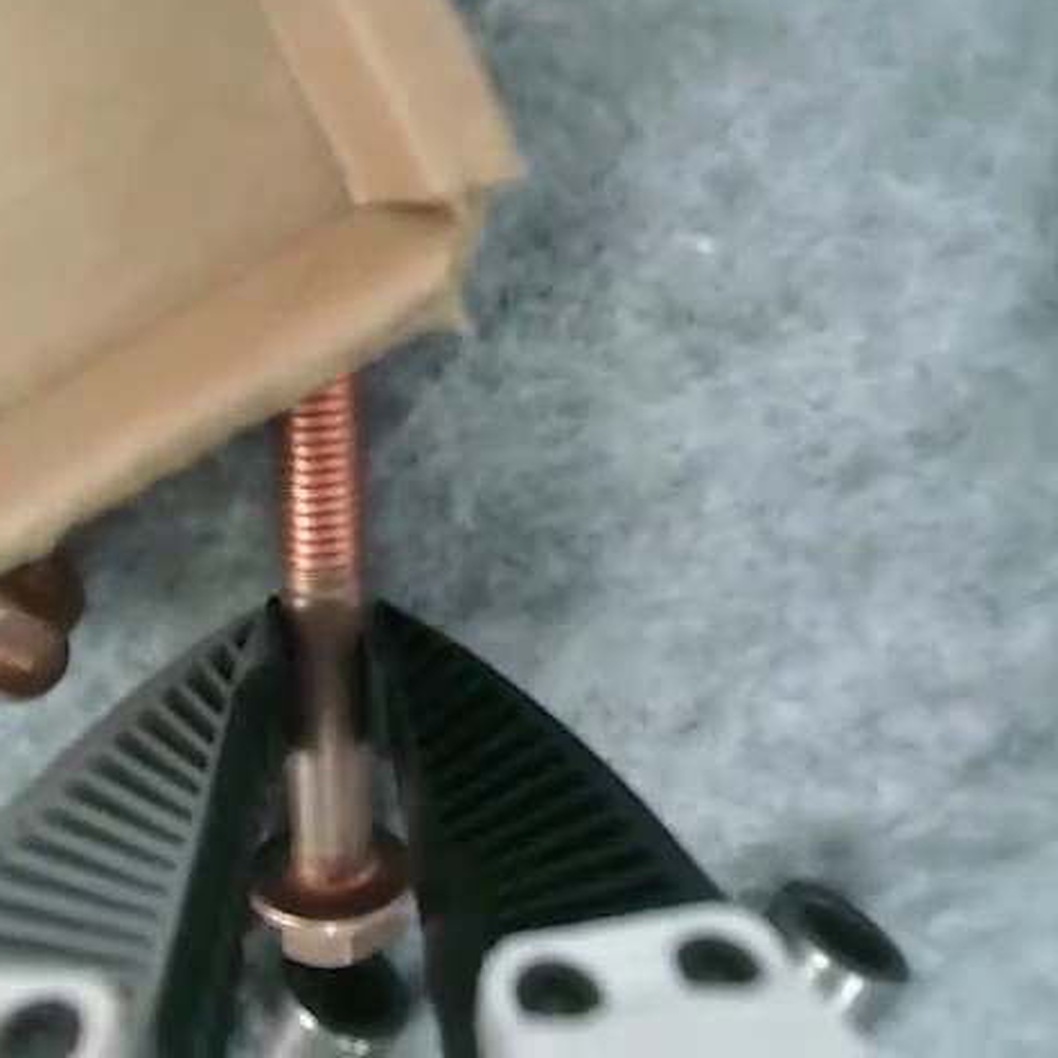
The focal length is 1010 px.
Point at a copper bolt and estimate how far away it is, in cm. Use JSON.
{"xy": [330, 887], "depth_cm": 12.5}
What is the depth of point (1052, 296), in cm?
10.7
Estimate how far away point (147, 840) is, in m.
0.090
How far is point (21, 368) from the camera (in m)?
0.116
